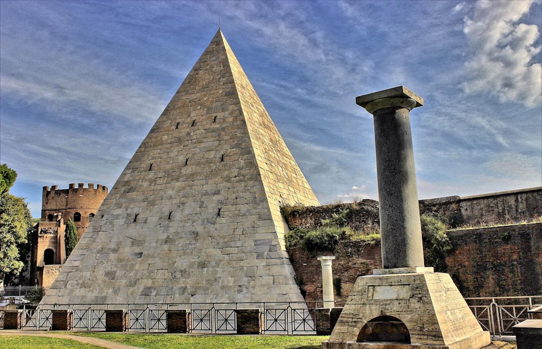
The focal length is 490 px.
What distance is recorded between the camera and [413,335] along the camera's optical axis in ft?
20.9

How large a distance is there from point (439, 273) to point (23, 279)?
42027 millimetres

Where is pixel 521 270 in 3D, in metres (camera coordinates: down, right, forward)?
(2.47, 6.46, 12.54)

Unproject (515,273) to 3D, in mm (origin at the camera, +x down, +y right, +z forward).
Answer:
(2561, 6329, 12586)

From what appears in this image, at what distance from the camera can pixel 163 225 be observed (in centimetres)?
1692

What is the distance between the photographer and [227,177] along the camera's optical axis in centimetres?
1694

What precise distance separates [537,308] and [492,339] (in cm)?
146

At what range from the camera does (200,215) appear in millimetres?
16625

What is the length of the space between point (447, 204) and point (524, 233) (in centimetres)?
341

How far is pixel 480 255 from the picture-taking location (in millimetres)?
13242

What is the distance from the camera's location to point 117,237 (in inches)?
682

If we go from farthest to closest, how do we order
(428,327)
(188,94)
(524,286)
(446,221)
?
(188,94) → (446,221) → (524,286) → (428,327)

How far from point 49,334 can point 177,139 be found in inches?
327

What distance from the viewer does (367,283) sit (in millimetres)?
7070

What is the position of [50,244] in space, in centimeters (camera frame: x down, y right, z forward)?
(608, -1928, 4250)

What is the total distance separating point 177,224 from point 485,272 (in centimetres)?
975

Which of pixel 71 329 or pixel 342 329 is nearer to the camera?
pixel 342 329

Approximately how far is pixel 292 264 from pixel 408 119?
29.0 feet

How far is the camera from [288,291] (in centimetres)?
1438

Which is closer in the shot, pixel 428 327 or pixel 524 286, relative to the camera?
pixel 428 327

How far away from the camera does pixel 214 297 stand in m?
14.7

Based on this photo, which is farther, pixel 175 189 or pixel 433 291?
pixel 175 189

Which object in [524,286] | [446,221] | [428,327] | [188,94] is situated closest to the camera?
[428,327]
